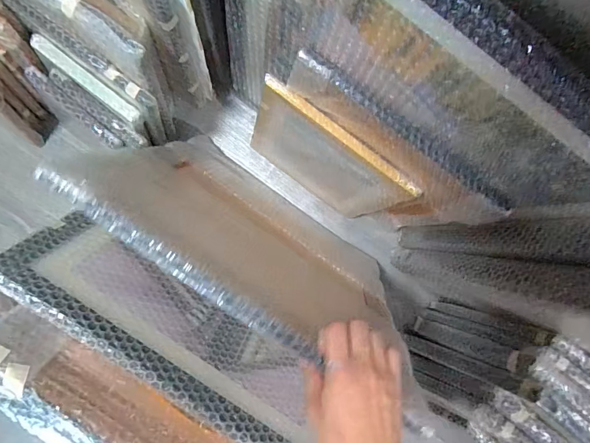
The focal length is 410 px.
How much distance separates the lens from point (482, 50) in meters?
0.31

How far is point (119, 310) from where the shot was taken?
465mm

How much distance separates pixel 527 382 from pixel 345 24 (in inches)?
20.04

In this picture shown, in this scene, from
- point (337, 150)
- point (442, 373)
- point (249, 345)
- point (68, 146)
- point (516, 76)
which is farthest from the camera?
point (68, 146)

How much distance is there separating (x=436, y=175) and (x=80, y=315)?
45.2 cm

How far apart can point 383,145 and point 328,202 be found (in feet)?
1.05

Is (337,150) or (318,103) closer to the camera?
(318,103)

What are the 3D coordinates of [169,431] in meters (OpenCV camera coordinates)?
(-0.126, 0.211, 0.409)

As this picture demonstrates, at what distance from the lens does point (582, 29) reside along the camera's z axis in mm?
274

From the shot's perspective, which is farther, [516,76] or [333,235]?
[333,235]

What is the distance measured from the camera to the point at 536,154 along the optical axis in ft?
1.27

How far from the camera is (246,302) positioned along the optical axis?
40.2cm

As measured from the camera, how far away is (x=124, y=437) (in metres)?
0.39

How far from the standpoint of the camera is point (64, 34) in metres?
0.58

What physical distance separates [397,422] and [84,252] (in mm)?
401

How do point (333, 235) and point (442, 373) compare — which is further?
point (333, 235)

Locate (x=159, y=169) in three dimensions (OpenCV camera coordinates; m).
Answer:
(-0.189, -0.073, 0.572)

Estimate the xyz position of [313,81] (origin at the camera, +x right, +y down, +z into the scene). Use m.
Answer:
(0.023, -0.174, 0.505)

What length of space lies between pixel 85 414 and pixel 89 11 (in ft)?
1.52

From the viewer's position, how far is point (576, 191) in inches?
15.77

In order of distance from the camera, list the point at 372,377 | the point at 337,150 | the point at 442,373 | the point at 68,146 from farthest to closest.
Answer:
the point at 68,146 > the point at 442,373 > the point at 337,150 > the point at 372,377

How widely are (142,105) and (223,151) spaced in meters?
0.28

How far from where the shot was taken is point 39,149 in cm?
87.8
